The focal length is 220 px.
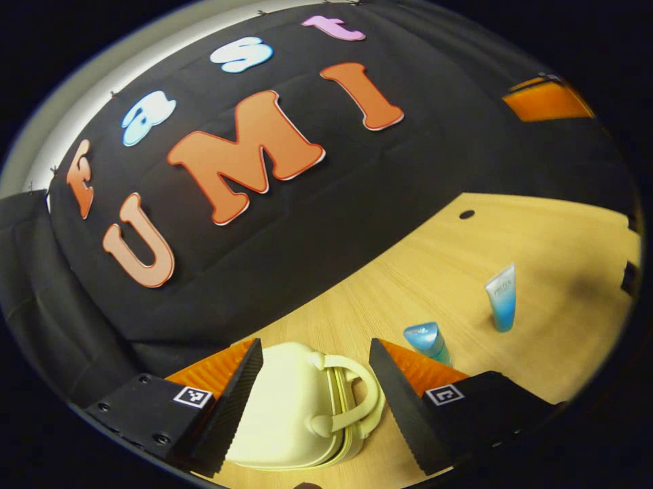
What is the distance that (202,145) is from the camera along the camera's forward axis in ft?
1.673

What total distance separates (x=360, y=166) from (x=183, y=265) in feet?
2.278

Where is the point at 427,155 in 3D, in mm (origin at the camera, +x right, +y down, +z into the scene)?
(366, -361, 664)

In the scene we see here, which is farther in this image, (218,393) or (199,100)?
(199,100)

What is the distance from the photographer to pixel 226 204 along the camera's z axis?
0.590m

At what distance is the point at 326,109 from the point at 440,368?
2.369ft

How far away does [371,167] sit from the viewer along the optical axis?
0.650m

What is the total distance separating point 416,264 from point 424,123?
0.571 metres

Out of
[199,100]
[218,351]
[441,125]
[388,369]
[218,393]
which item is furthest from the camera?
[218,351]

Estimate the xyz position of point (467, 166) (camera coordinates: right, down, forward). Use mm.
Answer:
(578, -360, 698)

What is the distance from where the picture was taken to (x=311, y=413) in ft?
0.689

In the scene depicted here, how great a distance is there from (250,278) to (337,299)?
301mm

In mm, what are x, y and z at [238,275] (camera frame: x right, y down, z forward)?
(-295, 118, 682)

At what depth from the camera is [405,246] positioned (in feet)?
2.434

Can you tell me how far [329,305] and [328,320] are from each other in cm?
7.3

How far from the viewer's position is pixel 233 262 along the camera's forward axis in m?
0.662

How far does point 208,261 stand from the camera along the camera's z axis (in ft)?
2.102

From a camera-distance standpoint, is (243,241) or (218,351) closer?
(243,241)

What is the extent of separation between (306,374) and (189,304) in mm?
623

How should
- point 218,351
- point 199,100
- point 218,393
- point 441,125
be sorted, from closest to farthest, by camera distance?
point 218,393, point 199,100, point 441,125, point 218,351

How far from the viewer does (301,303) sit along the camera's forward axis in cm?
77.4

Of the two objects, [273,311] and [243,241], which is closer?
[243,241]

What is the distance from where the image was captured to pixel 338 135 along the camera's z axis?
1.943ft
